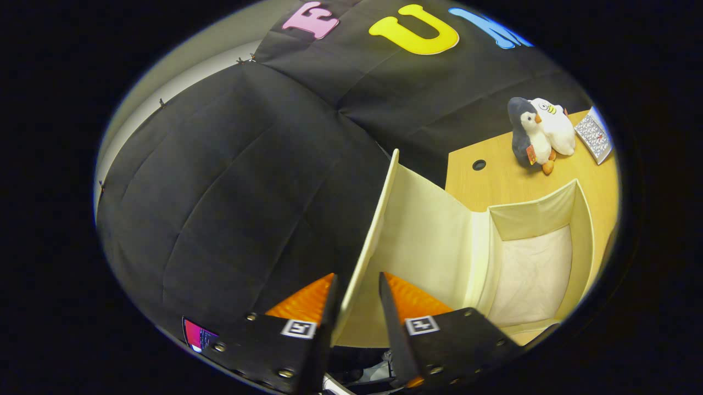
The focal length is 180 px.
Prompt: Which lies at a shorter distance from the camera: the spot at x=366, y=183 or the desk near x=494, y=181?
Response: The desk near x=494, y=181, it seems.

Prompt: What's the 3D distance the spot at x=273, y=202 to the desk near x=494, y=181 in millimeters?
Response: Looks like 761 millimeters.

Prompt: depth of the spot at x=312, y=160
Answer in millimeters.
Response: It's about 712 millimeters away.

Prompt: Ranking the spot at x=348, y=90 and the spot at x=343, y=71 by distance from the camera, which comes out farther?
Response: That's the spot at x=348, y=90.

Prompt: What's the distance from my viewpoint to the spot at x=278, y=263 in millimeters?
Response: 564 millimeters or so.

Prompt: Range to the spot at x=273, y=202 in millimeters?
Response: About 596 millimeters.

